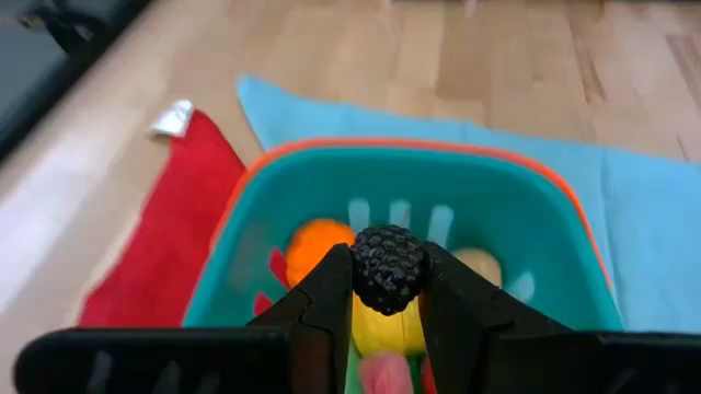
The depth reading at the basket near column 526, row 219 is 0.184m.
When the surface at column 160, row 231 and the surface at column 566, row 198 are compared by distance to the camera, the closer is the surface at column 566, row 198.
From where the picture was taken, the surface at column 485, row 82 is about 0.357m away.
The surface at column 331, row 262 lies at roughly 0.089m from the camera.
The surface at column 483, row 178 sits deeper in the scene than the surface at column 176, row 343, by 0.156m.
